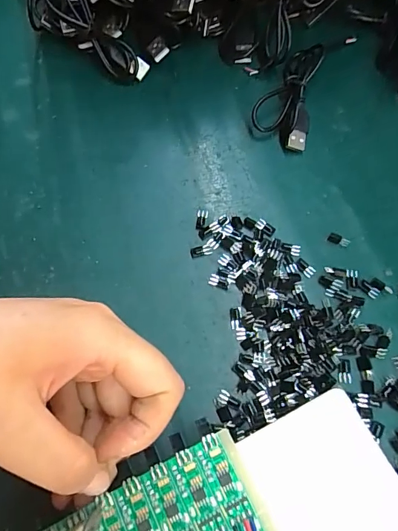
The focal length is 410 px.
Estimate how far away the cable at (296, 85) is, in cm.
28.5
